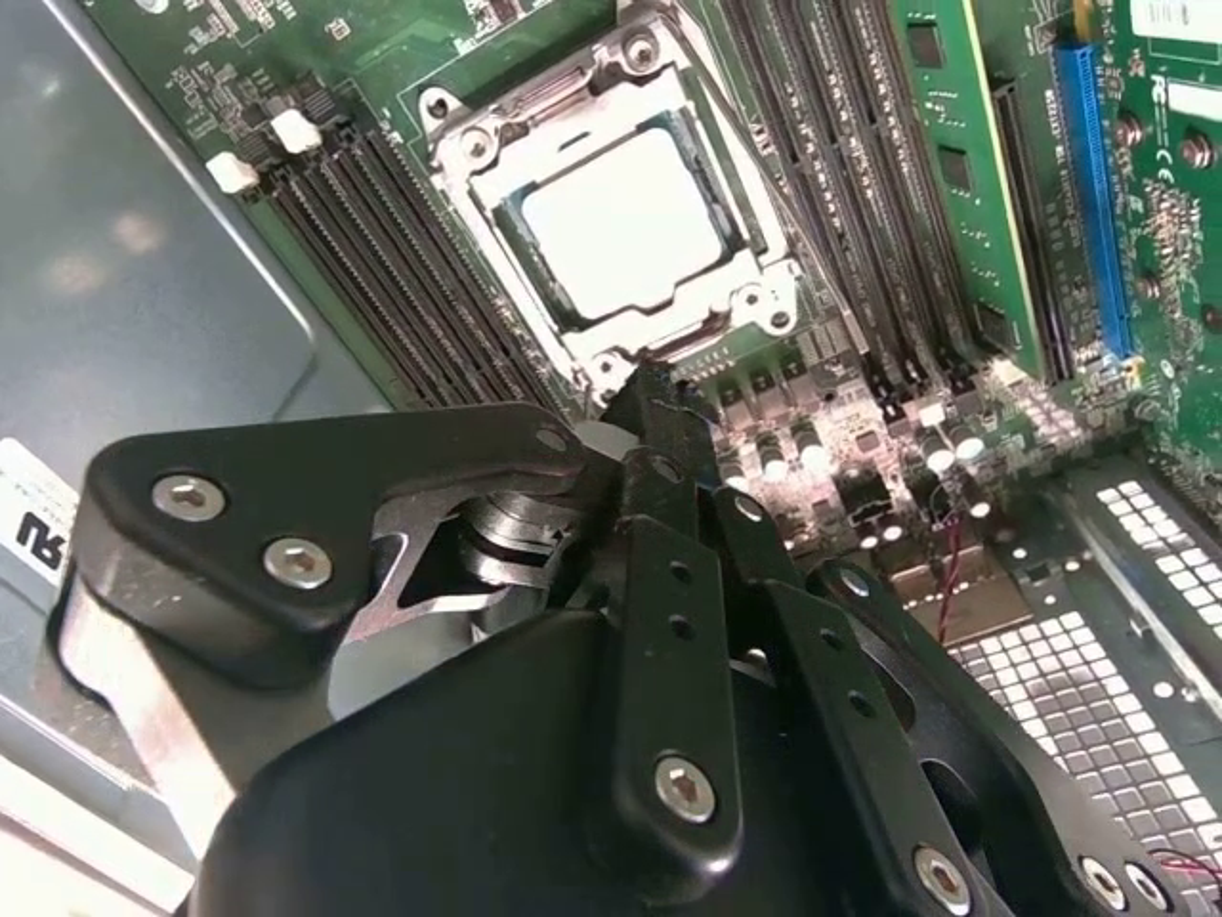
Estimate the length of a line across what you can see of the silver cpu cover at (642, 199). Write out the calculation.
Real span ≈ 7.6 cm
Endpoints: (485, 255), (755, 160)
Span in pixels = √((755 - 485)² + (255 - 160)²) = 286 px
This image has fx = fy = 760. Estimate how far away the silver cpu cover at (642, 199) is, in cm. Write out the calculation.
Depth = focal length · real span / span in pixels = 760 · 7.6 / 286 = 20.2 cm
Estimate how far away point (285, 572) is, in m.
0.071
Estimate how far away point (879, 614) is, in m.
0.110
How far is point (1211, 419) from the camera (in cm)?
18.9
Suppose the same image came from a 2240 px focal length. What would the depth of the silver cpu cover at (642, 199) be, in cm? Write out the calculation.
Depth = focal length · real span / span in pixels = 2240 · 7.6 / 286 = 59.5 cm
